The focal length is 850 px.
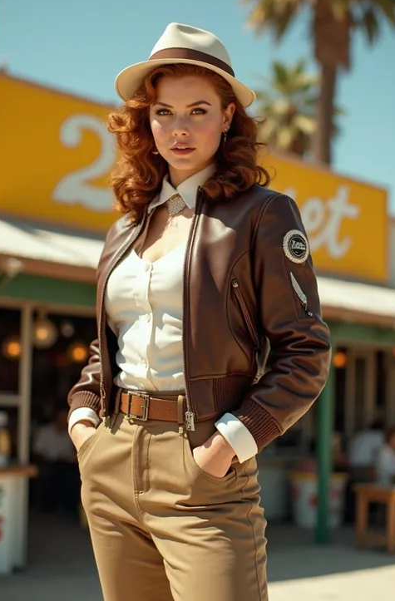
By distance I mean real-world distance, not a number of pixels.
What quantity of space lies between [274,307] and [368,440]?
32.8ft

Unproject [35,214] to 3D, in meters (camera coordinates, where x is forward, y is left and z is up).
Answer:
(8.23, 1.57, 0.83)

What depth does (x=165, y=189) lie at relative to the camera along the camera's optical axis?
2.34m

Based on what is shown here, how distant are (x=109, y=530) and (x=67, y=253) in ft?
17.6

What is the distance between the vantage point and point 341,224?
12209 millimetres

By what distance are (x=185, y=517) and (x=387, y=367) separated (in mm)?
13221

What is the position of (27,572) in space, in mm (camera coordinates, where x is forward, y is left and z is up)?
(7314, 1465, -2348)

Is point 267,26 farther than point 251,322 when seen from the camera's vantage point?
Yes

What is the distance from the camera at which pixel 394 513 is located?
29.5ft

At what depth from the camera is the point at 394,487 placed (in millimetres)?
9109

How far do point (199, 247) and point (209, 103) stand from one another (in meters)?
0.38

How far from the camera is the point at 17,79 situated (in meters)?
8.10

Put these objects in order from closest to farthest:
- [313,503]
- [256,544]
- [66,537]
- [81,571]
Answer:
[256,544] → [81,571] → [66,537] → [313,503]

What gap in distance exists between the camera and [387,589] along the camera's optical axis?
7.06m

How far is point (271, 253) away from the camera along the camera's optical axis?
2041 millimetres

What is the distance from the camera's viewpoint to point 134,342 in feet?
7.12

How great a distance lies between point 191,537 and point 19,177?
6.57 m

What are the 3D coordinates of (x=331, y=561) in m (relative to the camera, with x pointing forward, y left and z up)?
(8.38, -1.32, -2.58)

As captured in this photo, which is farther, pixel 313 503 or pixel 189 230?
pixel 313 503

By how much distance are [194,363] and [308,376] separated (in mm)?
268

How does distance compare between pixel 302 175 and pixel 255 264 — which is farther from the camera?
pixel 302 175

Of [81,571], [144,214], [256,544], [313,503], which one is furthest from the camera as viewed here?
[313,503]

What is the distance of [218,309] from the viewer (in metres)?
2.02
